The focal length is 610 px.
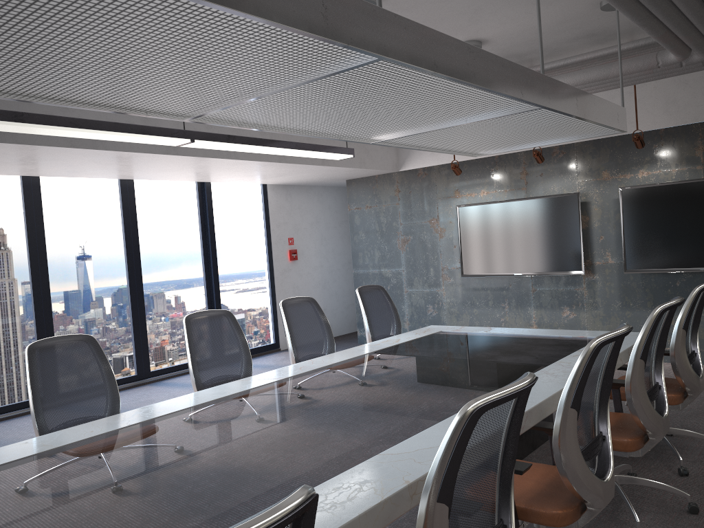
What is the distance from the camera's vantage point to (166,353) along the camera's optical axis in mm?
7954

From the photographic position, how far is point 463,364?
3863 millimetres

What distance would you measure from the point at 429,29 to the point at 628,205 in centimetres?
485

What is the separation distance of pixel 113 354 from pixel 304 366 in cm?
415

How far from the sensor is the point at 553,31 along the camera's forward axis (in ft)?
18.3

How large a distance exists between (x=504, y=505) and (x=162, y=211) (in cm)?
692

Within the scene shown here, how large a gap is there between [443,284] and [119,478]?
6.50m

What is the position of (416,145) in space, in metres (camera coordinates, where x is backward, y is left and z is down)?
(-4.92, -0.52, -0.96)

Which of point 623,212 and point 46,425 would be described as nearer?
point 46,425

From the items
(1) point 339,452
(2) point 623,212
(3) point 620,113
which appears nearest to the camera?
(1) point 339,452

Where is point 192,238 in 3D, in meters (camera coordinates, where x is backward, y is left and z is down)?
(-8.34, 2.18, -0.34)

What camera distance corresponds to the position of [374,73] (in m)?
2.72

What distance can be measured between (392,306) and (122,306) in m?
3.68

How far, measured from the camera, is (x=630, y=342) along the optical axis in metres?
4.14

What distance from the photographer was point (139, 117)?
5.61 meters

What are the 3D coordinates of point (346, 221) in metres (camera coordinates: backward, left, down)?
(-10.69, 0.10, -0.74)

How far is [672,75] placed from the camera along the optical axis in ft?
17.3

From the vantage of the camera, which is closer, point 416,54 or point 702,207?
point 416,54

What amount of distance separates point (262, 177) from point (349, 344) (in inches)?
116

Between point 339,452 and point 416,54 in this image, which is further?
point 416,54

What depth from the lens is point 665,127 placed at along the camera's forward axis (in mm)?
6510

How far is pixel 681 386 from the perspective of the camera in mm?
3871

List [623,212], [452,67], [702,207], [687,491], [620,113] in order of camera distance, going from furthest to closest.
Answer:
[623,212]
[702,207]
[620,113]
[687,491]
[452,67]
